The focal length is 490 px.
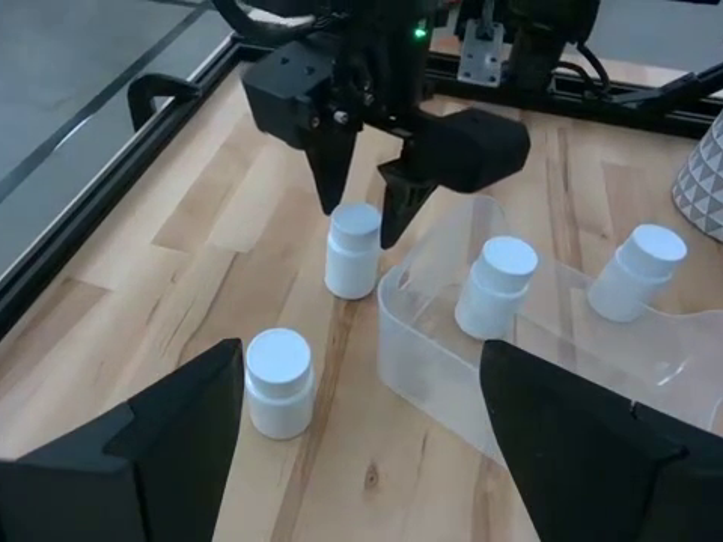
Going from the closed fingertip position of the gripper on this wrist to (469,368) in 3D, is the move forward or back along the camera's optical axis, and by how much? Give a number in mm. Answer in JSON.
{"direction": "forward", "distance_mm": 174}

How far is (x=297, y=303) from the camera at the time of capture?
1.293 feet

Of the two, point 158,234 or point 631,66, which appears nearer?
point 158,234

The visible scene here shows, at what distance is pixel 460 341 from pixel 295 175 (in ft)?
0.81

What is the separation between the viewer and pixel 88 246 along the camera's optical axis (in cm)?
41.2

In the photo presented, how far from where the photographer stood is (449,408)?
0.32 m

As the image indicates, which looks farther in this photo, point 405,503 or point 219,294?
point 219,294

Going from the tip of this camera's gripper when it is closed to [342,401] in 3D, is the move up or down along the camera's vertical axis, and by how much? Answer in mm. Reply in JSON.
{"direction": "down", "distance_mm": 71}

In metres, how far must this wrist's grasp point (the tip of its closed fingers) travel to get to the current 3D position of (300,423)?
0.22

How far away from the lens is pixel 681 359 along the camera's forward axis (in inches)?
15.11

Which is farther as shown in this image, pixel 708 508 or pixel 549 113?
pixel 549 113

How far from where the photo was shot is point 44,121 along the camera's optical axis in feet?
7.70

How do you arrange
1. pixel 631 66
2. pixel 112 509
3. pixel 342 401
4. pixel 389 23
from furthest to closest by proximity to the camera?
pixel 631 66, pixel 342 401, pixel 389 23, pixel 112 509

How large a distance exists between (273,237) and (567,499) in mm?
387

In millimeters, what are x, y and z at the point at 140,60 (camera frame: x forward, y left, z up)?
(2834, 1328, 1265)

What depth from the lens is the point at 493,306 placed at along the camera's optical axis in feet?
1.16

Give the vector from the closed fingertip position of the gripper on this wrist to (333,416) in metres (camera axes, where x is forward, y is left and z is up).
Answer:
(0.222, 0.020, -0.079)

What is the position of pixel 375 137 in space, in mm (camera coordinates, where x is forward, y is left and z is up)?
(569, -15, 154)

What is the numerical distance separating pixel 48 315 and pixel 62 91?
9.176 ft

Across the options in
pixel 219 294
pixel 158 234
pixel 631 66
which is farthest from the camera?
pixel 631 66

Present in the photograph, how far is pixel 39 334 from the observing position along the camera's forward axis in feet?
1.14

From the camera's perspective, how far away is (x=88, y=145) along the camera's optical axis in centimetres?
224.7

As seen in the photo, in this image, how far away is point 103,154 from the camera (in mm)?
2212

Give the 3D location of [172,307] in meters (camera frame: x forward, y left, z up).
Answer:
(0.377, 0.151, -0.029)

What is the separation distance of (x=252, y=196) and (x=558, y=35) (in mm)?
393

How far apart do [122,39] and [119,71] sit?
412 millimetres

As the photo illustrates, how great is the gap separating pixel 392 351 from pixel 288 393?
0.08 metres
